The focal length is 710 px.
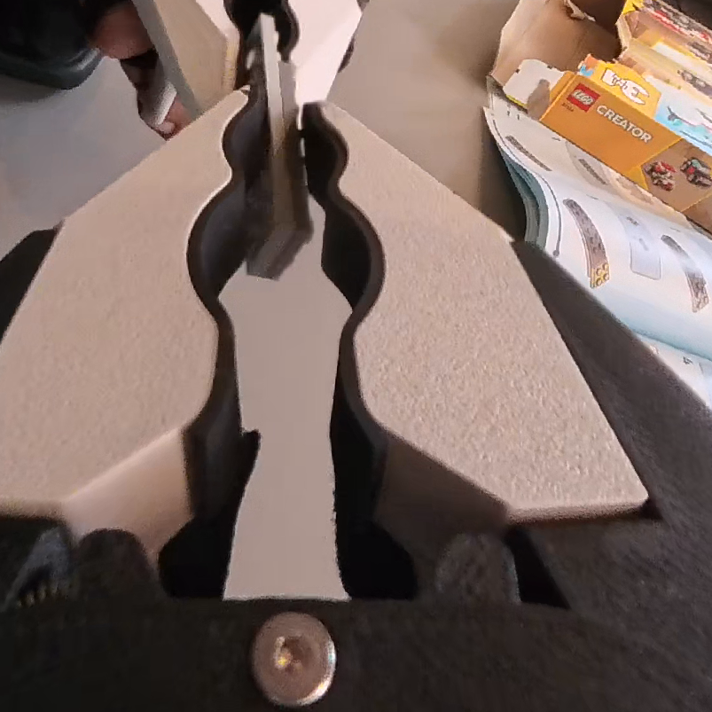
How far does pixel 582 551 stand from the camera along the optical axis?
70 mm

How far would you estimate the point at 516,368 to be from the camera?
3.27 inches

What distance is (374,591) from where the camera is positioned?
10.90 inches

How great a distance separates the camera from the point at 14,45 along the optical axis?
28.3 centimetres

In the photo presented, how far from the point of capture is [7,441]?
7.1cm

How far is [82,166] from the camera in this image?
306 mm

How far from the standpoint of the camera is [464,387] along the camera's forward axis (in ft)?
0.265

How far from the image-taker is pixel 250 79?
14.9 centimetres

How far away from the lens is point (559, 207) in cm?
36.2

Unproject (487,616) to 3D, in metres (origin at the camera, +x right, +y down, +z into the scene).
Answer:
(0.009, 0.018, 0.061)
